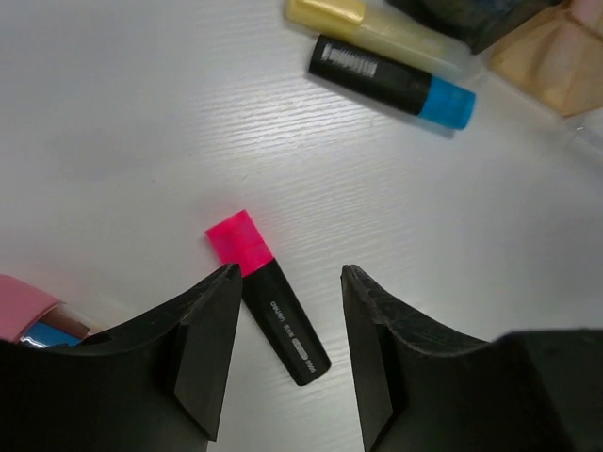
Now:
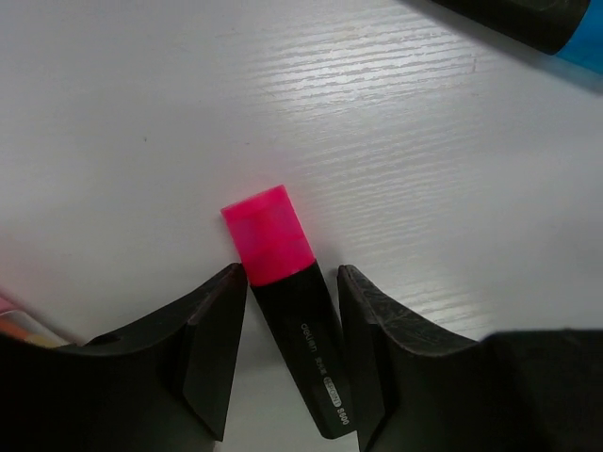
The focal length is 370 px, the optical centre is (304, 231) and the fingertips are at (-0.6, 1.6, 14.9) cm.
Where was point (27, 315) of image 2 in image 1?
[69, 307]
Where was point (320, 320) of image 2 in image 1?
[285, 299]
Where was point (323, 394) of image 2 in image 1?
[293, 351]
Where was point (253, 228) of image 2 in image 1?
[232, 239]
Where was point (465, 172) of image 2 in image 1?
[374, 191]
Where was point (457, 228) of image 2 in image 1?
[373, 228]
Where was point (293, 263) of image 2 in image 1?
[257, 261]
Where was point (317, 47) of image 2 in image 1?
[269, 115]
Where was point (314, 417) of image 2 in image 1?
[289, 370]
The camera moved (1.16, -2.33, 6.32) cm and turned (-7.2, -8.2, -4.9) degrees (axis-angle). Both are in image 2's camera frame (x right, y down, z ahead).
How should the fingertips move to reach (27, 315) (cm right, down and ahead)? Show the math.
Match in image 1: (69, 307)
Lens distortion: small
With the camera's turn undone = (69, 307) rotated by (7.2, 8.2, 4.9) degrees = (137, 239)
Disparity in x = 137 - 27 = 110 px
Pixels from centre = 137 - 304 = -167 px
Depth = (focal length * move right - pixels from centre * move ahead) / disparity = (370 * 1.16 - (-167) * 6.32) / 110 = (429.2 - (-1055.44)) / 110 = 1484.64 / 110 = 13.5 cm
Right of the camera = (x - centre x) * depth / focal length = (27 - 304) * 13.5 / 370 = -10.1 cm
Down from the camera = (y - centre y) * depth / focal length = (315 - 231) * 13.5 / 370 = 3.1 cm
Offset = (right, down, depth) - fingertips = (-10.1, 3.1, 13.5) - (-0.6, 1.6, 14.9) = (-9.5, 1.5, -1.4) cm
Would closing now pinch that exact spot? no
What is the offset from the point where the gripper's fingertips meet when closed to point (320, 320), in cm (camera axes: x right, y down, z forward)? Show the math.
Match in image 1: (285, 299)
Lens distortion: small
With the camera's turn undone = (285, 299) rotated by (7.2, 8.2, 4.9) degrees = (334, 252)
Disparity in y = 252 - 320 = -68 px
Pixels from centre = 252 - 231 = 21 px
Depth = (focal length * move down - pixels from centre * move ahead) / disparity = (370 * (-2.33) - 21 * 6.32) / (-68) = (-862.1 - 132.72) / (-68) = -994.82 / (-68) = 14.6 cm
Right of the camera = (x - centre x) * depth / focal length = (320 - 304) * 14.6 / 370 = 0.6 cm
Down from the camera = (y - centre y) * depth / focal length = (320 - 231) * 14.6 / 370 = 3.5 cm
Offset = (right, down, depth) - fingertips = (0.6, 3.5, 14.6) - (-0.6, 1.6, 14.9) = (1.2, 1.9, -0.3) cm
Would closing now pinch that exact spot? yes
